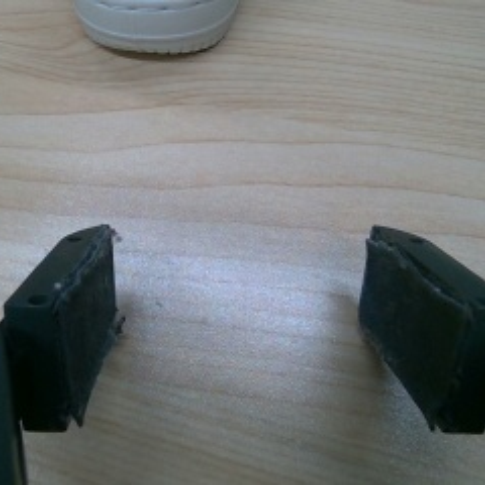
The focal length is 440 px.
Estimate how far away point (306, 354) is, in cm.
10.2
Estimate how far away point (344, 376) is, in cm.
10.0
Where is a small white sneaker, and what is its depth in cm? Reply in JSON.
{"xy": [142, 25], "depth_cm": 13.9}
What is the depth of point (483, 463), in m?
0.09
